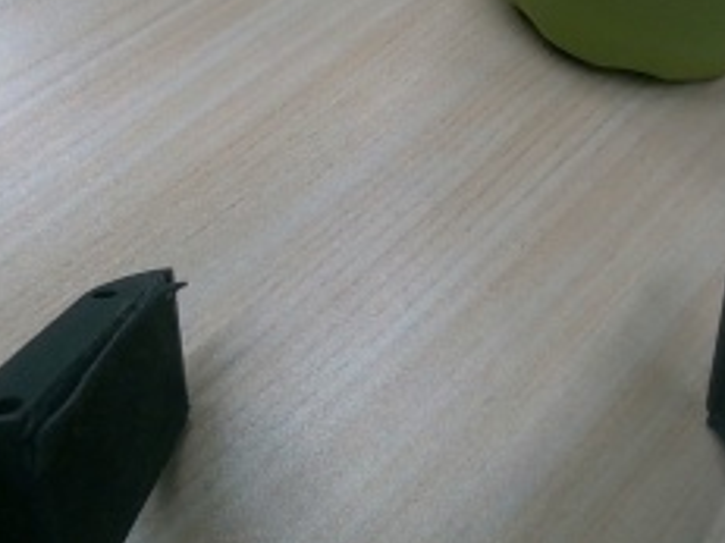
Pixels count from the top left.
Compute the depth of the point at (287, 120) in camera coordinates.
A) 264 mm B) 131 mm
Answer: B
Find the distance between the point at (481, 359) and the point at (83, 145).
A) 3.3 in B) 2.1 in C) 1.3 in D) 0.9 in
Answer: A
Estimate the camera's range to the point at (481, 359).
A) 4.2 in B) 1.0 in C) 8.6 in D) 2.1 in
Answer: A
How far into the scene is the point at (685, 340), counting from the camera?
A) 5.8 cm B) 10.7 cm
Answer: B
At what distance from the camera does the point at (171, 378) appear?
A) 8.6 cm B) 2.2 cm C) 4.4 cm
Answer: A
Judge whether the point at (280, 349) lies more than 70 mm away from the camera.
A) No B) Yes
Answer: B
